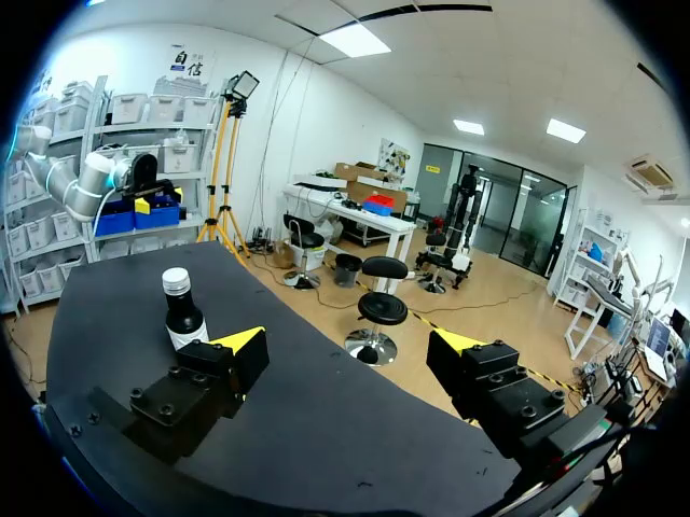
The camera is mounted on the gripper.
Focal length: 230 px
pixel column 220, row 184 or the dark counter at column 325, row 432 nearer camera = The dark counter at column 325, row 432
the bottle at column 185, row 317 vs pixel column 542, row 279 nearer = The bottle at column 185, row 317
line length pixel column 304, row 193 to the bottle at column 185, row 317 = 2.19 meters
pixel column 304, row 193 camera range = 2.29 meters
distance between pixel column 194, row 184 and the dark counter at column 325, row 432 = 2.29 meters
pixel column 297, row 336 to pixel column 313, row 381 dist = 0.12 meters
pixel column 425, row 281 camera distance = 2.57 meters
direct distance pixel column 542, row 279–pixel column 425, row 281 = 3.41 meters
